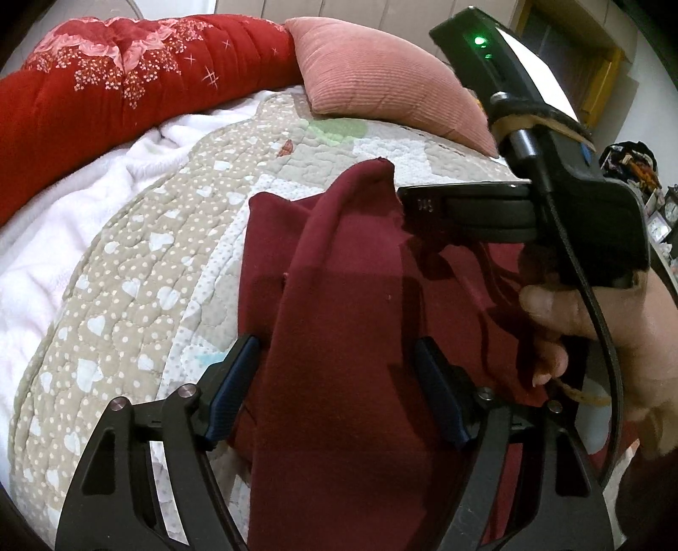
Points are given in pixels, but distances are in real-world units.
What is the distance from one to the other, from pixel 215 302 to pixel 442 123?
446 millimetres

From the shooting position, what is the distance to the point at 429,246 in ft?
0.52

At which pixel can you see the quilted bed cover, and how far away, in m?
(140, 271), 0.123 m

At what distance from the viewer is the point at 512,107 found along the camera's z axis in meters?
0.06

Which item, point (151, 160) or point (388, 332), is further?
point (151, 160)

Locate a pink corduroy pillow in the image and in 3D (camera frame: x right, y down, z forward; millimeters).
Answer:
(381, 80), at (64, -269, 280)

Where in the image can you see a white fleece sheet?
(63, 221)

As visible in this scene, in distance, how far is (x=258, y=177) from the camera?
0.20 m

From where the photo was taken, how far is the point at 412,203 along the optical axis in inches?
4.18

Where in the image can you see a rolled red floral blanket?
[106,93]

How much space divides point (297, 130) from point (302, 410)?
284 mm

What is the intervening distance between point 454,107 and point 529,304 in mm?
415

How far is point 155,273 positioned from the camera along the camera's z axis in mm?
127

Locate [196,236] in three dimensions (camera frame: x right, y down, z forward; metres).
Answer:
(-0.090, -0.026, 0.152)

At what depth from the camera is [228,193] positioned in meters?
0.18

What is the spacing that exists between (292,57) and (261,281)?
1.693 ft

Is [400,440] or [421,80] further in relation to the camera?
[421,80]

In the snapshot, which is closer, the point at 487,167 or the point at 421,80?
the point at 421,80

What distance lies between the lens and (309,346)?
9.9 cm

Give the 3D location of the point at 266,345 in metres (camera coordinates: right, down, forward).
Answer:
(-0.031, 0.030, 0.111)

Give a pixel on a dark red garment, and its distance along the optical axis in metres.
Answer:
(339, 305), 0.113 metres

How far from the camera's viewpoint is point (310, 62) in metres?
0.31
